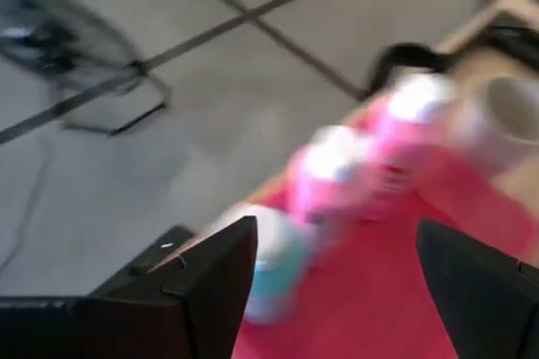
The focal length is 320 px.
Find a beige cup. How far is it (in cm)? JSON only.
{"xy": [523, 101], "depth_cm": 30.7}
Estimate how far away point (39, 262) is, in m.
1.097
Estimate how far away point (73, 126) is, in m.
1.396
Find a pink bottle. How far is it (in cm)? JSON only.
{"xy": [408, 131], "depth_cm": 21.9}
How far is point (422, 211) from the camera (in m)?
0.345
